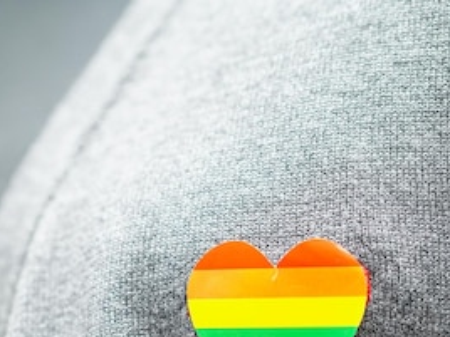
Please tell me the depth of the heart-shaped badge as seen from the camera.
1) 26.1 centimeters
2) 39.3 centimeters
3) 59.1 centimeters
2)
Checking: how far is pixel column 36, row 233 from the heart-shaped badge at column 277, row 316?
1) 3.4 centimeters
2) 7.4 centimeters
2)
What's the z-distance of pixel column 123, row 309 from the camera?
1) 39.5 centimeters
2) 27.3 centimeters
3) 57.0 centimeters
4) 18.9 centimeters
1)
Depth estimate for pixel column 242, row 190, please.
1) 39.3 centimeters
2) 24.3 centimeters
1)
distance from camera to pixel column 39, row 334?
1) 17.6 centimeters
2) 40.9 centimeters
3) 62.5 centimeters
4) 26.8 centimeters
2)
Find the distance between pixel column 36, row 233 and the camera.
1) 21.4 centimeters
2) 83.1 centimeters
3) 42.2 centimeters
3)
